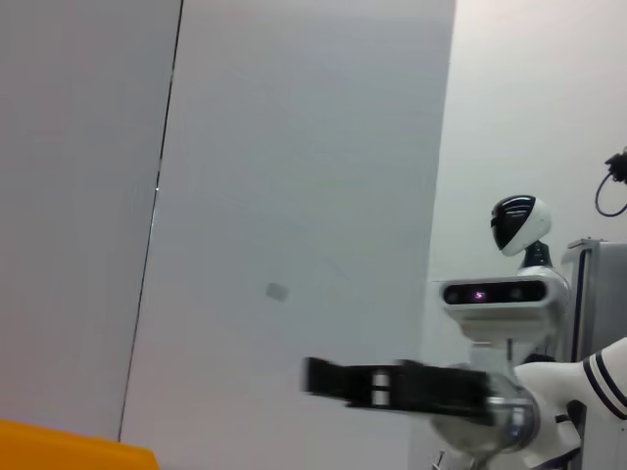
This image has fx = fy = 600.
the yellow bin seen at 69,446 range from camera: 20 inches
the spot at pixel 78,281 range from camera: 28 inches
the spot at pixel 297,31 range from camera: 34 inches
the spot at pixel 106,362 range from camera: 31 inches
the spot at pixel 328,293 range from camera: 32 inches
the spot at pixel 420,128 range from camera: 32 inches
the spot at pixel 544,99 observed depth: 107 inches
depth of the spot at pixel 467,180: 107 inches
